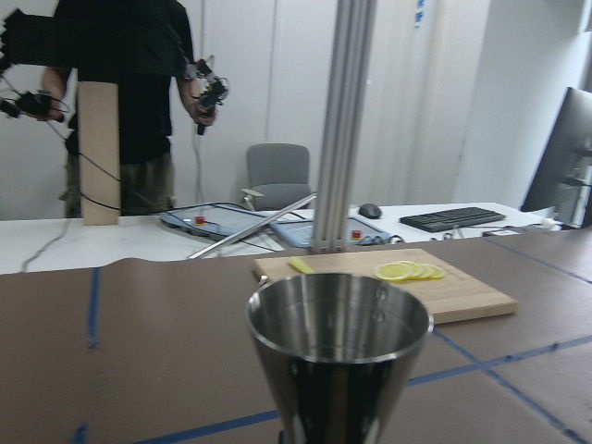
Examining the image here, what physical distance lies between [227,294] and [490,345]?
1.152ft

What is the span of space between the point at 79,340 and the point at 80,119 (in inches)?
33.33

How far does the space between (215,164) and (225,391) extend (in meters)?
2.332

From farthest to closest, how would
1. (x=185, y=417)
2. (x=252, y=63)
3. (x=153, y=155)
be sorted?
1. (x=252, y=63)
2. (x=153, y=155)
3. (x=185, y=417)

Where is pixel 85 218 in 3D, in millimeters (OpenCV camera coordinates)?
(-590, -16, 1203)

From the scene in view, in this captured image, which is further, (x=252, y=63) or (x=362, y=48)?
(x=252, y=63)

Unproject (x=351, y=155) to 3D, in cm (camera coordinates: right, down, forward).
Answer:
(9.9, -12.3, 76.9)

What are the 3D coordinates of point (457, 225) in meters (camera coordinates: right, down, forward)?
(0.549, 0.003, 1.467)

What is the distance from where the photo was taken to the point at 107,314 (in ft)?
1.753

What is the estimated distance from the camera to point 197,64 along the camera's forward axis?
1269 mm

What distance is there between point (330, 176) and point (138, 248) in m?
0.559

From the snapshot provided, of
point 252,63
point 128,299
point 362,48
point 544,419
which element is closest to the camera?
point 544,419

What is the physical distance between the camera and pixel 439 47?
2.548m

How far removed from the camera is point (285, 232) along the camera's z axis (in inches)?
46.24

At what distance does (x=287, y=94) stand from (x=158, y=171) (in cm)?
131.0

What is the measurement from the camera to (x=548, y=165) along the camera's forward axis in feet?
3.715

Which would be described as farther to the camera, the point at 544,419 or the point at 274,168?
the point at 274,168

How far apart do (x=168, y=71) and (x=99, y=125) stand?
23.9 centimetres

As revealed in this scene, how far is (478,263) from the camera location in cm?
82.6

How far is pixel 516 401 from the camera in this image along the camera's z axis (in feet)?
1.403

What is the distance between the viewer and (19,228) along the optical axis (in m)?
1.140

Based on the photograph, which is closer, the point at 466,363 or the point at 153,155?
the point at 466,363

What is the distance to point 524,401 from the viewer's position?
43.0cm
